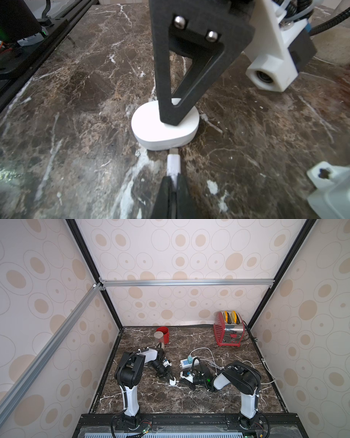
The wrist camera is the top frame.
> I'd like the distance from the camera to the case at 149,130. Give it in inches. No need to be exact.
4 inches.
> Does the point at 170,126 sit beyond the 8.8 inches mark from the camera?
No.
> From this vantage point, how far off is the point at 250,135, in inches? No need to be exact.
5 inches.
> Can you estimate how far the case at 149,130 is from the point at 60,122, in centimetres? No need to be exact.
11 centimetres.
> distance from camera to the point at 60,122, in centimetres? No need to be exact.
14 centimetres.
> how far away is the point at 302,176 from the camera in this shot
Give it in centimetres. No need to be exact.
11 centimetres.
